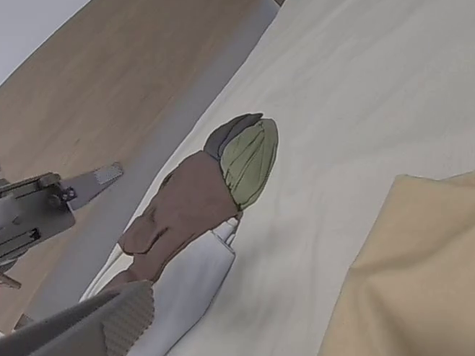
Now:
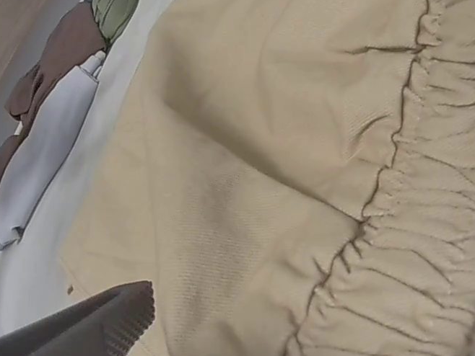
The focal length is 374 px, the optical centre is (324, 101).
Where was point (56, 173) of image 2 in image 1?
[186, 335]
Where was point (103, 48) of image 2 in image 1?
[235, 215]
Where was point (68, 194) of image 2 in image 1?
out of view
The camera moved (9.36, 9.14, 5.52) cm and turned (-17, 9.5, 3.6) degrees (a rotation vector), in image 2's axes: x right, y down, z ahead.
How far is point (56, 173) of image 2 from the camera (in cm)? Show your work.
Match in image 1: (186, 335)
Lens distortion: too large to triangulate
Depth by eye ≈ 38.8 cm
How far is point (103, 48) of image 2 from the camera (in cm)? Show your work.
Match in image 1: (235, 215)
Lens distortion: too large to triangulate
Depth by eye ≈ 46.1 cm
